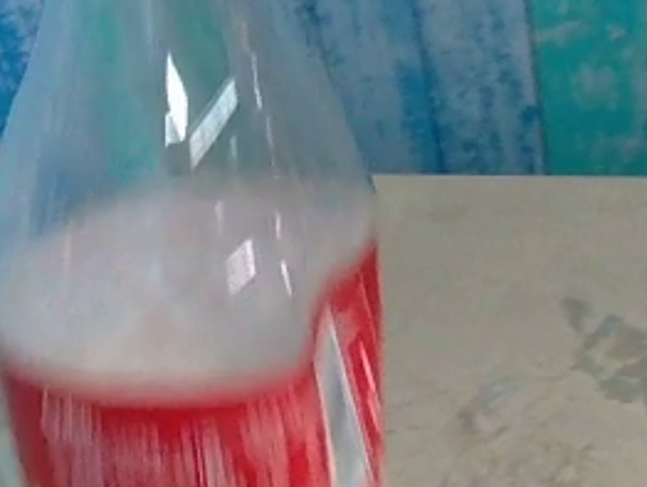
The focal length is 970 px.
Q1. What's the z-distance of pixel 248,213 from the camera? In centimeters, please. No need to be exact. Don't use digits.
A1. fifteen centimetres

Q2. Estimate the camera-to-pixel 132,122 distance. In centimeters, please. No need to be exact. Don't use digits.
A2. fourteen centimetres

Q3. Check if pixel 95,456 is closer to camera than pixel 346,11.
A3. yes

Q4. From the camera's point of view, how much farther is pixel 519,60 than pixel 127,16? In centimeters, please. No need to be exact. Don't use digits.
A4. fifty-five centimetres

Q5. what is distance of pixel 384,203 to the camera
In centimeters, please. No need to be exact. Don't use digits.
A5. sixty-six centimetres

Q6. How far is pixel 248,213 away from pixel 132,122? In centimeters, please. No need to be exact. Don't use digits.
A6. two centimetres

